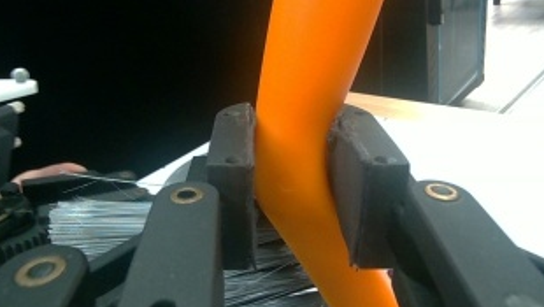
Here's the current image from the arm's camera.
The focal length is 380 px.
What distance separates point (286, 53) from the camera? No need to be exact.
Around 8 cm.
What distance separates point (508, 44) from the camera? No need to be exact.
Around 257 cm.
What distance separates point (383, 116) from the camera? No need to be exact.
Around 55 cm.
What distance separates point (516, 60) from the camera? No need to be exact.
Around 232 cm.
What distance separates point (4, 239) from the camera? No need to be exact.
Around 16 cm.
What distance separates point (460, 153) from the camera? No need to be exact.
Around 43 cm.
